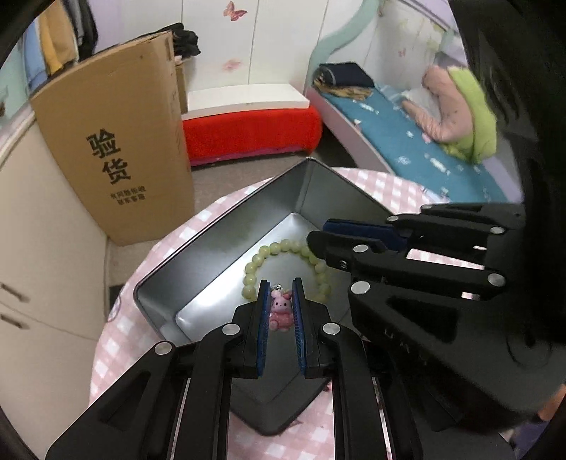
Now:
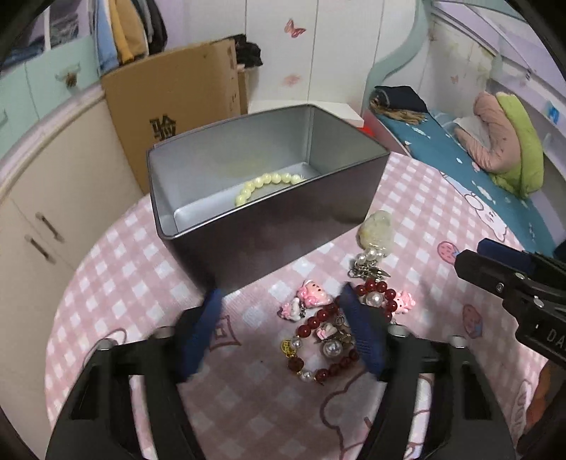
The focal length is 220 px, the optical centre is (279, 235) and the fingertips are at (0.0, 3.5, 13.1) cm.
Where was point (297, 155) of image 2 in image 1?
[290, 210]
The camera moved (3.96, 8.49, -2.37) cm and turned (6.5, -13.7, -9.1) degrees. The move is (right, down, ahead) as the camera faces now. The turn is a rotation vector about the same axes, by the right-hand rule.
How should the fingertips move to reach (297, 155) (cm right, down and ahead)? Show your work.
Match in image 1: (290, 210)
Lens distortion: small
Without the rotation = (290, 210) rotated by (-6.5, 13.7, 9.1) degrees = (346, 241)
Disparity in y = 241 − 155 = 86 px
Pixels from centre = 241 − 235 = 6 px
Depth = (focal length × move down − pixels from centre × move ahead) ÷ disparity = (220 × 8.49 − 6 × (-2.37)) ÷ 86 = (1867.8 − (-14.22)) ÷ 86 = 1882.02 ÷ 86 = 21.9 cm
Right of the camera ≈ 1.9 cm
Down from the camera ≈ -8.4 cm
Offset = (right, down, depth) − fingertips = (1.9, -8.4, 21.9) − (0.0, 3.5, 13.1) = (1.9, -11.9, 8.8) cm
Between the fingers? no
